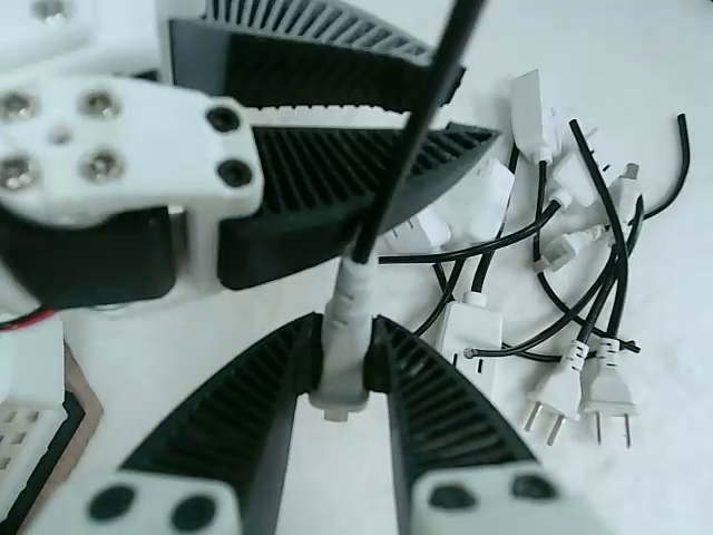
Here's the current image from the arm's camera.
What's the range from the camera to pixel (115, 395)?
That's 9.3 in.

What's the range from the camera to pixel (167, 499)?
That's 2.8 in.

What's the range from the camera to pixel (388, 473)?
That's 9.3 in.

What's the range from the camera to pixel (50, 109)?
That's 2.7 in.

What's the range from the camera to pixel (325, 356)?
That's 4.9 in.

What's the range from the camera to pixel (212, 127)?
That's 3.2 in.

